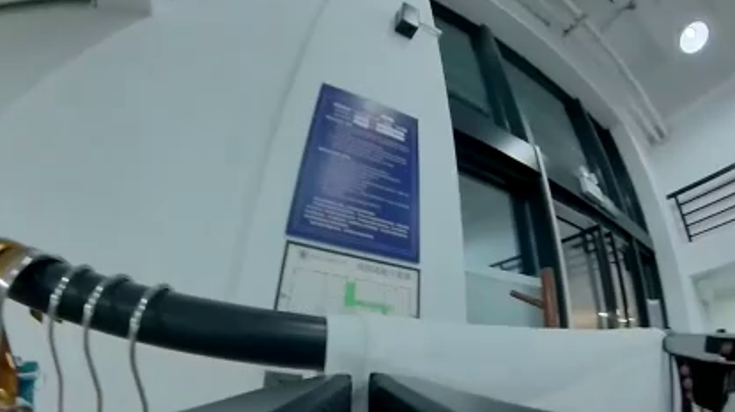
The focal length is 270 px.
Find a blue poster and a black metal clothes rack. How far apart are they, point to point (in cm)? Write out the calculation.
Blue poster: at (356, 188), depth: about 59.6 cm
Black metal clothes rack: at (183, 322), depth: about 9.5 cm
Gap across the image: about 16.6 cm
Depth gap = 59.6 - 9.5 = 50.1 cm
Distance = sqrt(gap across the image^2 + depth gap^2) = sqrt(16.6^2 + 50.1^2) = 52.8 cm
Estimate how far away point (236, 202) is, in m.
0.490
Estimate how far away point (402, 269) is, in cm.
57.5
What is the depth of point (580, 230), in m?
1.702
